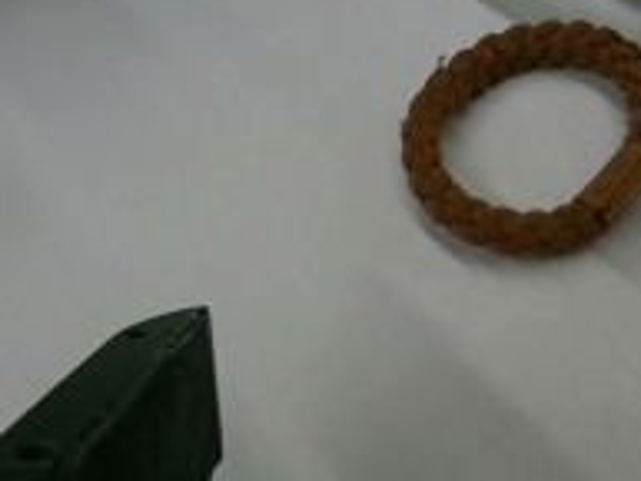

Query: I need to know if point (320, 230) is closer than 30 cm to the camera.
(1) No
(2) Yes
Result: 2
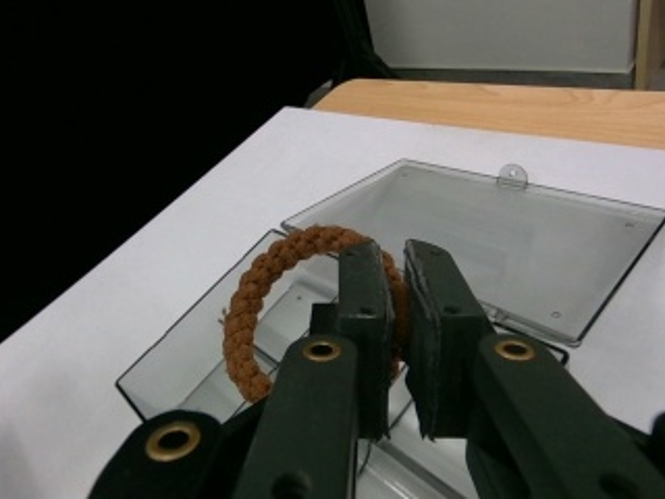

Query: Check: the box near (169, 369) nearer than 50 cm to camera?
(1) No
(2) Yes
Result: 2
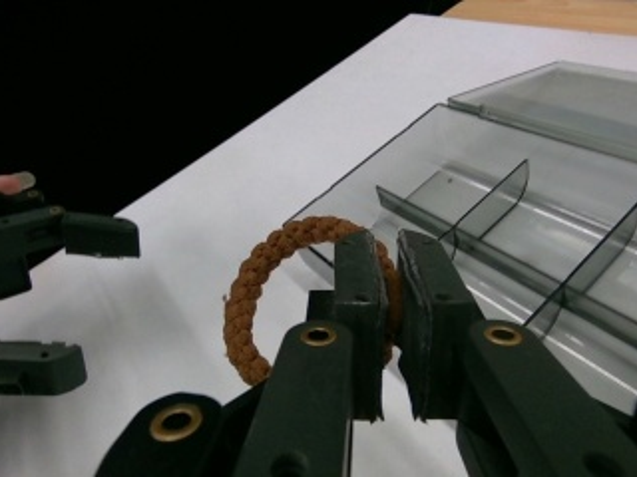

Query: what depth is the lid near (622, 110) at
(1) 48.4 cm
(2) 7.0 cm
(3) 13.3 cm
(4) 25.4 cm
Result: 4
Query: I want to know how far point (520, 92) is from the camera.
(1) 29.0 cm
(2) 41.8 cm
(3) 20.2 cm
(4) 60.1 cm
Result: 1
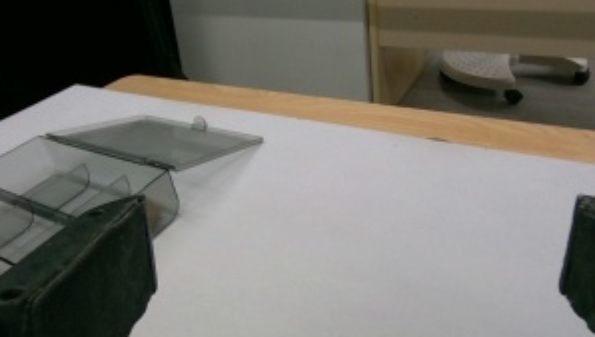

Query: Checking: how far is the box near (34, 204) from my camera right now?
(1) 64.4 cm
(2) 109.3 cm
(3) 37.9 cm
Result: 3
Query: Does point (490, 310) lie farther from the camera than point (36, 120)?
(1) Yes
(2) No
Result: 2
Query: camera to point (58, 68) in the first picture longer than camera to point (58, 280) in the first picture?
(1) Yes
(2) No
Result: 1
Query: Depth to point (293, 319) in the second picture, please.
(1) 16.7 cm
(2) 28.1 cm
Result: 2
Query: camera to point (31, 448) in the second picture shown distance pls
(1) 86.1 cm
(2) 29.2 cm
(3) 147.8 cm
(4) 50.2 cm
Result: 2
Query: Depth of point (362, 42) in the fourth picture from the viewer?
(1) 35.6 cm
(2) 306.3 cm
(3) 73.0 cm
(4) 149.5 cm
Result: 4
